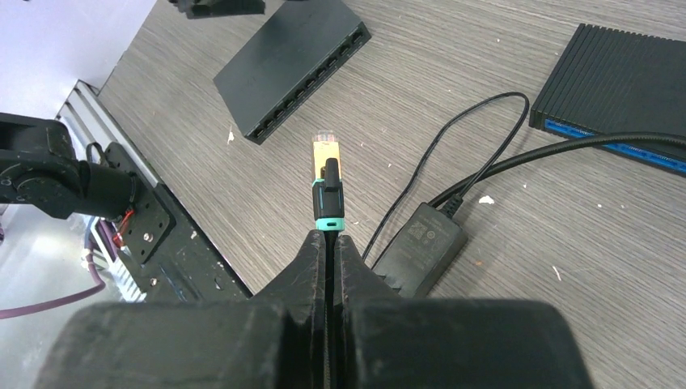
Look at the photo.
> Determine whether the plug seen at (328, 174) or the surface at (671, 272) is closer to the camera.
The plug seen at (328, 174), I think.
> What's the z-distance of the power adapter seen at (421, 247) from the camera?
About 22.6 cm from the camera.
> Tell me which of the surface at (606, 96) and the surface at (318, 138) is more distant from the lens.
I'd go with the surface at (606, 96).
